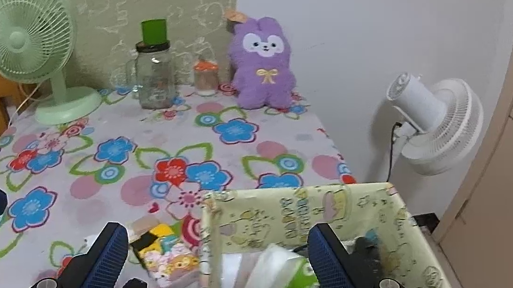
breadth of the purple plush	12.0 centimetres
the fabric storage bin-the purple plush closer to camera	The fabric storage bin
